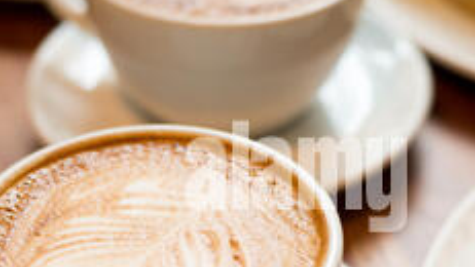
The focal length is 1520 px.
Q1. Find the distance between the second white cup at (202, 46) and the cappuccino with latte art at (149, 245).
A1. 12.6 centimeters

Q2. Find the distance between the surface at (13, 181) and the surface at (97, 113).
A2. 15.1 centimeters

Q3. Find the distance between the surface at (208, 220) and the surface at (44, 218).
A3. 4.7 centimeters

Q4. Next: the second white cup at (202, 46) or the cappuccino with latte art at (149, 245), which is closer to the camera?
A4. the cappuccino with latte art

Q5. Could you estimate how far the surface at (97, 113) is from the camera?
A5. 59.1 centimeters

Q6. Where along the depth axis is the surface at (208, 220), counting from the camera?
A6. 43.7 centimeters

